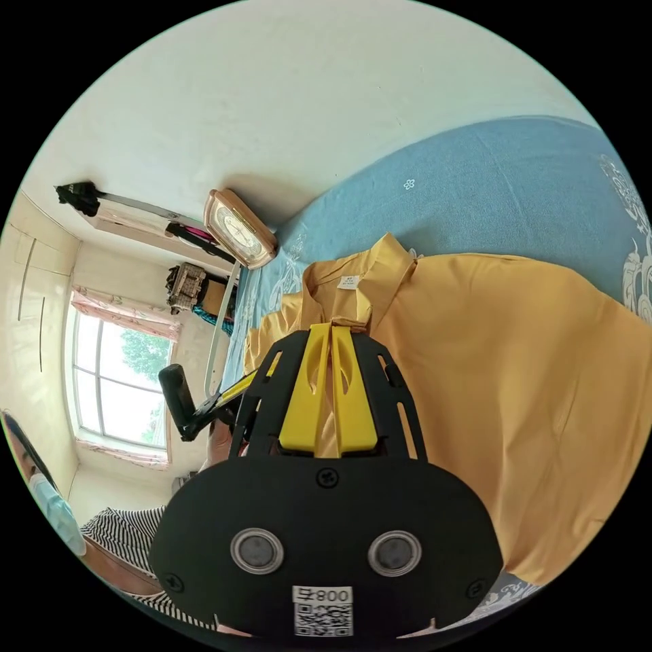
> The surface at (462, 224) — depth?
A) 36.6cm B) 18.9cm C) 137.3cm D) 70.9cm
B
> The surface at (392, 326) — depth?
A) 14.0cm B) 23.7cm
B
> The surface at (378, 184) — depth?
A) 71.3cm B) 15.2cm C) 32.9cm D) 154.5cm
C
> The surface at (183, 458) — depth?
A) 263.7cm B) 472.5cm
A
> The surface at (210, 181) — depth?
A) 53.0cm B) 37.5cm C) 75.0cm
A
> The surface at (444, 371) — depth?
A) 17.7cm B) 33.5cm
A
